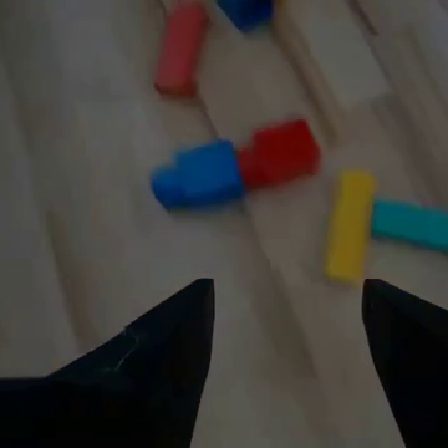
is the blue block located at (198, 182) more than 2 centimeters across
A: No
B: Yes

B

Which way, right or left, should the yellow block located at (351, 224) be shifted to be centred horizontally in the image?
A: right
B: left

B

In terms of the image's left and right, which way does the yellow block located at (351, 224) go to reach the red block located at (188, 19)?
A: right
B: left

B

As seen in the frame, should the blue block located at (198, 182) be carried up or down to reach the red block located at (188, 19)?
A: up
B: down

A

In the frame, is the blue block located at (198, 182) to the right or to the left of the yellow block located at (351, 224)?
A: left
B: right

A

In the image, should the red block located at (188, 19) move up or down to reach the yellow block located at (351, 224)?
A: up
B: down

B

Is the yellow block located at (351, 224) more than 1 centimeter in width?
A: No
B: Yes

B

